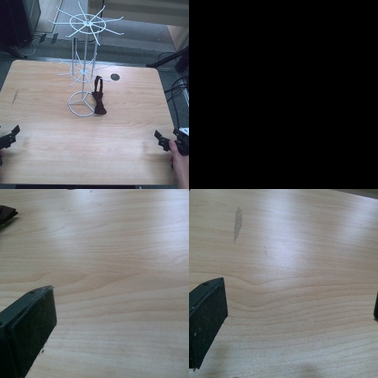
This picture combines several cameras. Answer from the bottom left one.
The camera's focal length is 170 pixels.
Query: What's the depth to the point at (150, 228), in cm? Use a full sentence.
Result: The distance between the lens and the point at (150, 228) is 21.6 cm.
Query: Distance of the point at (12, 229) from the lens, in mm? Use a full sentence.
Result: Looking through the camera, the point at (12, 229) is about 315 mm away.
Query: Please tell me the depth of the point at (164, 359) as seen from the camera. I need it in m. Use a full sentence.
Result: The camera sees the point at (164, 359) at a depth of 0.119 m.
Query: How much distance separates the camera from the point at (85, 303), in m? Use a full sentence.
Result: The point at (85, 303) sits 0.172 m from the camera.
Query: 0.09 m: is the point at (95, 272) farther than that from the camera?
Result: Yep.
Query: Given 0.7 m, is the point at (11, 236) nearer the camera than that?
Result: Yep.
